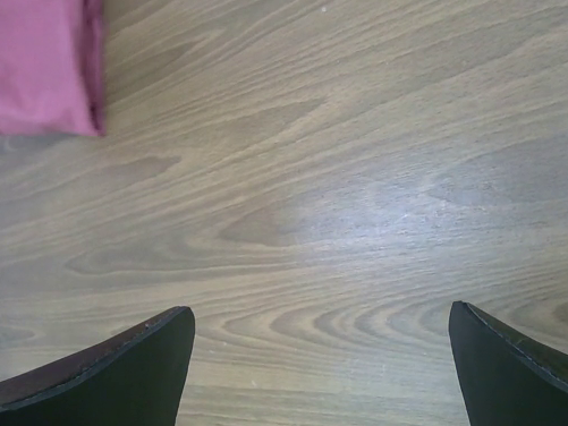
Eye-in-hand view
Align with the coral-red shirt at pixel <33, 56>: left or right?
left
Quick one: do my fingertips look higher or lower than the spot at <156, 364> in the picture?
Higher.
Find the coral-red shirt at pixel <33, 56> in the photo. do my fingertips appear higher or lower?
Lower.
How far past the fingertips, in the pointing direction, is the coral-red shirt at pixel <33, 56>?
0.298 m forward.
